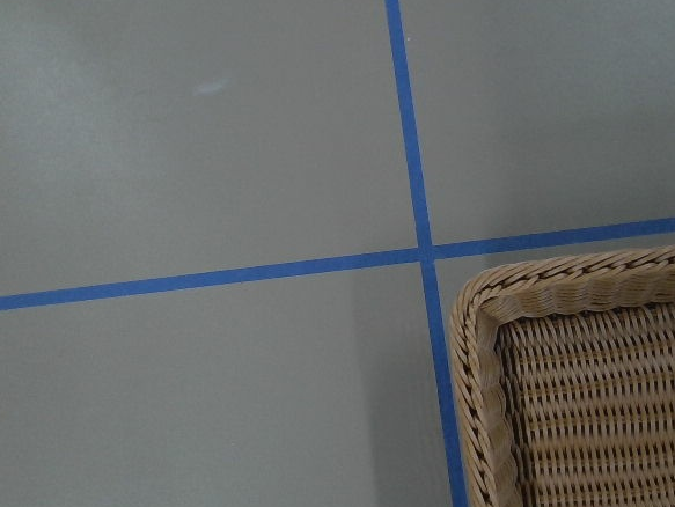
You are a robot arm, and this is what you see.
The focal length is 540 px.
Question: Estimate the true distance between point (543, 380) and point (249, 94). Report lengths in millimeters. Digits only.
Answer: 287

Question: What's the as-the-crow-flies distance from point (154, 317) to point (82, 386) in millimeters? Digits only.
Answer: 70

Question: What's the length of the vector from point (42, 388) to point (507, 141) in millimeters? Digits only.
Answer: 379

